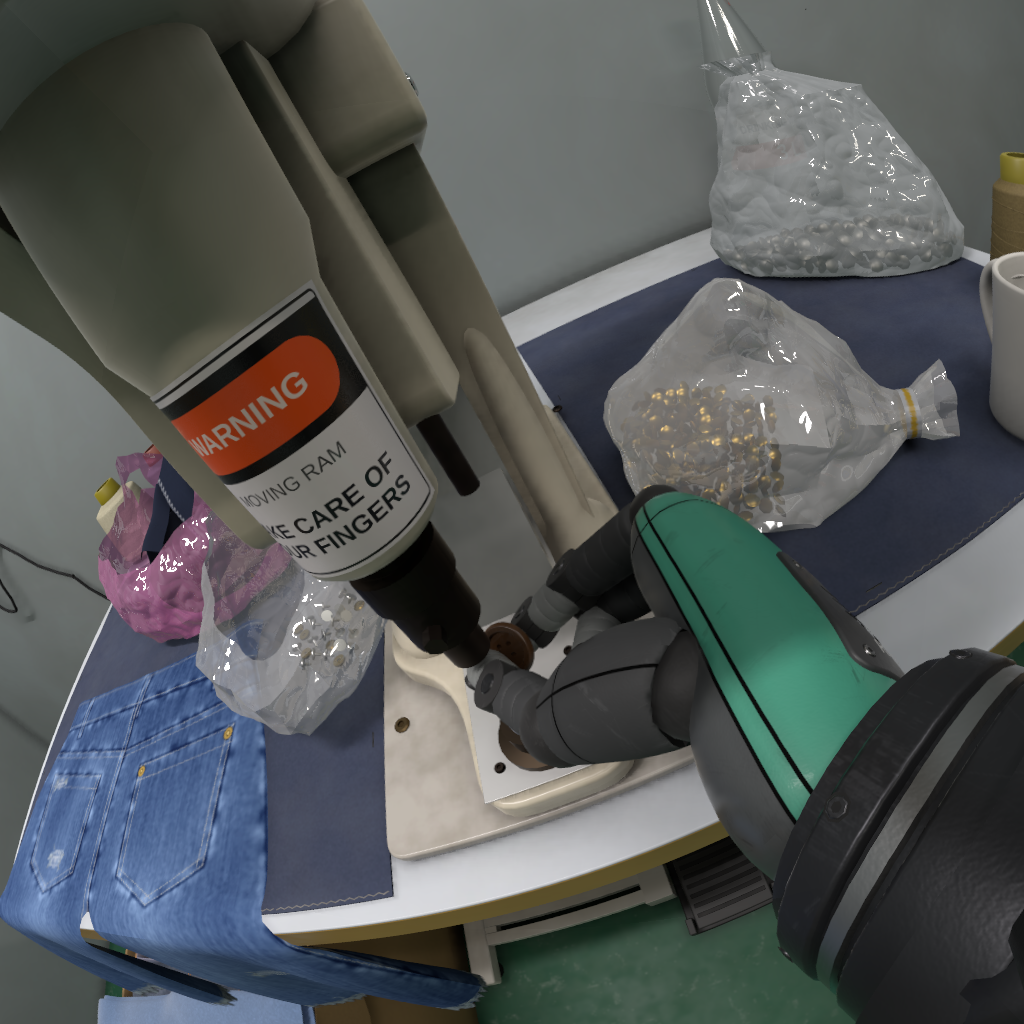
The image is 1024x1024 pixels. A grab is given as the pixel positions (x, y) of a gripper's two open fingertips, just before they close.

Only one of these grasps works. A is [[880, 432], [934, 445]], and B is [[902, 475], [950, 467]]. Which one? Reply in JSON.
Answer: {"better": "A", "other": "misses"}

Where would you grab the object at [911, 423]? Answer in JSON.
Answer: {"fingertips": [[885, 436], [932, 430]]}

